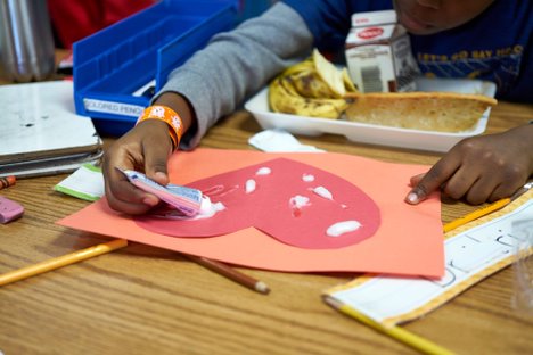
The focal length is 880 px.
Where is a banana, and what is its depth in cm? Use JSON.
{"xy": [311, 89], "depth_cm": 94.0}
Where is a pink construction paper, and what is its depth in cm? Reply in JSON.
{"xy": [263, 252], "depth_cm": 70.5}
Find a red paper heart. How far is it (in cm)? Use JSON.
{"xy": [277, 206], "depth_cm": 75.7}
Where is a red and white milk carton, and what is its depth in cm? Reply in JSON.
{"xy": [379, 54], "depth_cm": 93.9}
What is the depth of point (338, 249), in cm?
70.2
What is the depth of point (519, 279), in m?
0.682
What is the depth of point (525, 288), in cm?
67.5
